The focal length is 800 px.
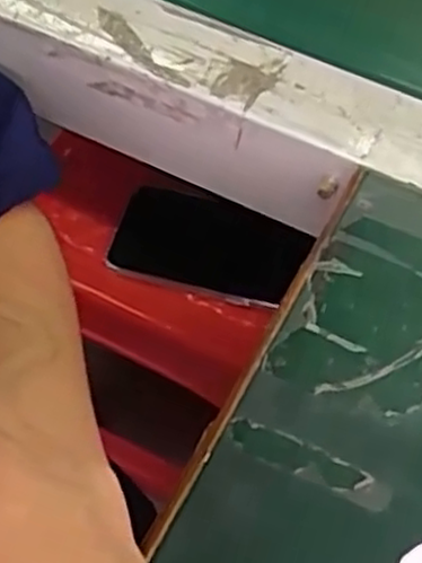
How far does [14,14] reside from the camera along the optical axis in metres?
0.32

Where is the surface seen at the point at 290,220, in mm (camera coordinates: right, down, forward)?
(33, -26, 332)

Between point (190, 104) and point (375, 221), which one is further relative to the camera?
point (190, 104)

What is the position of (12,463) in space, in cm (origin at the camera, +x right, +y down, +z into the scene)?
(-4.9, 4.5, 20.3)

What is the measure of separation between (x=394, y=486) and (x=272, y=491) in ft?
0.12

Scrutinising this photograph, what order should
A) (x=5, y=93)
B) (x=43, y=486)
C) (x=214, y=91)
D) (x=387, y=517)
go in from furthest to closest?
1. (x=5, y=93)
2. (x=214, y=91)
3. (x=387, y=517)
4. (x=43, y=486)

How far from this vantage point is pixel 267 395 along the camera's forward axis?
9.64 inches

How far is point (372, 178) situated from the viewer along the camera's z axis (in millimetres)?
280

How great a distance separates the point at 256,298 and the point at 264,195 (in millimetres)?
239

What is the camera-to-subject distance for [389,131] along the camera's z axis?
0.29 m

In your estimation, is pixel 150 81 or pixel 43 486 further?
pixel 150 81

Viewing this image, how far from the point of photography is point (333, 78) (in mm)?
302

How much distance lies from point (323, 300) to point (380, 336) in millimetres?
22

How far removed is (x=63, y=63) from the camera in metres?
0.33

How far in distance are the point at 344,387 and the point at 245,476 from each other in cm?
4.1

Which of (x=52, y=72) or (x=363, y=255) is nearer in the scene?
(x=363, y=255)

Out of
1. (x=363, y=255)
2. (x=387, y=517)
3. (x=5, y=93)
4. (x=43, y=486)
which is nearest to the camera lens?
(x=43, y=486)

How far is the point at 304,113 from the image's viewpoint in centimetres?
29.5

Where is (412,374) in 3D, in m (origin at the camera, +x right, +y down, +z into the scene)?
(0.063, 0.029, 0.245)

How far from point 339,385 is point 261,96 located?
0.12 meters

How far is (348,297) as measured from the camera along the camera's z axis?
259 mm

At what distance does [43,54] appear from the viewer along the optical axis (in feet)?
1.09

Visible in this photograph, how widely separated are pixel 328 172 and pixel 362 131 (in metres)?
0.02
